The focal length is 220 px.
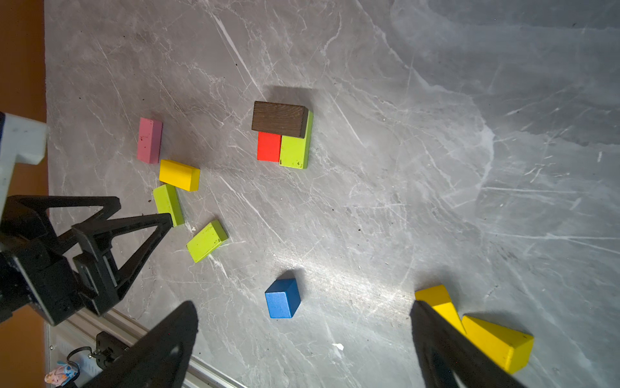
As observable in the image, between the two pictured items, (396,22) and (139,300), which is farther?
(139,300)

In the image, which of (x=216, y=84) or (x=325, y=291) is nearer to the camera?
(x=325, y=291)

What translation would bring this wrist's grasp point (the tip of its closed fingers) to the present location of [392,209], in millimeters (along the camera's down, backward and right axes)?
(-29, -134, 95)

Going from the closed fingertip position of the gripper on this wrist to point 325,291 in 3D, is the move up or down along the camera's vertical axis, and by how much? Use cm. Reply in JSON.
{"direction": "down", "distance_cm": 6.6}

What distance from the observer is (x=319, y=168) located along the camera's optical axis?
251mm

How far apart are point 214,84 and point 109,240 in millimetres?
209

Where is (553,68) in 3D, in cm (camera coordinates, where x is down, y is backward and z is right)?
(-9.1, -17.7, 20.4)

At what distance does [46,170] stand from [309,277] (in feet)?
1.947

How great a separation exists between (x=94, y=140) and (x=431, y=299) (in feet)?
1.837

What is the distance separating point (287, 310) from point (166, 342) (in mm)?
193

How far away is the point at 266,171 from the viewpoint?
0.275 meters

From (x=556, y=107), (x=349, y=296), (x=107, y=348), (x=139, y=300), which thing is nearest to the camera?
(x=556, y=107)

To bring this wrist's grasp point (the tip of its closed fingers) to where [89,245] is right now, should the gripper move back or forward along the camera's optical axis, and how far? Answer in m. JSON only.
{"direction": "forward", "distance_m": 0.063}

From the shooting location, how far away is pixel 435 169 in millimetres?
212

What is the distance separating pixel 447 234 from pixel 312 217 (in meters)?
0.138

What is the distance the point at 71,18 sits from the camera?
0.383 meters

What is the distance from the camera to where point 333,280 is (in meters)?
0.258

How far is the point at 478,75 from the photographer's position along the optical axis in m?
0.194

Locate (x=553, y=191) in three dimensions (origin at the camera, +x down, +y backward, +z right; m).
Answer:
(0.003, -0.184, 0.212)

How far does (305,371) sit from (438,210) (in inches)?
9.87

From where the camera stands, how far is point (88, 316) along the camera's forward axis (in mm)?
451

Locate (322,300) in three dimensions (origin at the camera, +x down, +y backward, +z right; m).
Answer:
(0.128, -0.265, 0.023)

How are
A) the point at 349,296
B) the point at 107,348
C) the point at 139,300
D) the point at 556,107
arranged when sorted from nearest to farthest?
the point at 556,107, the point at 349,296, the point at 139,300, the point at 107,348

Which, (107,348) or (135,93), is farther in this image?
(107,348)

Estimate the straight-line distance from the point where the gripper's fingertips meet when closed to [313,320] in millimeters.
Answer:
207

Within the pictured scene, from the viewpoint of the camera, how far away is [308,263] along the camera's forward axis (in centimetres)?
26.7

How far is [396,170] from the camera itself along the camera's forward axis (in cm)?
22.4
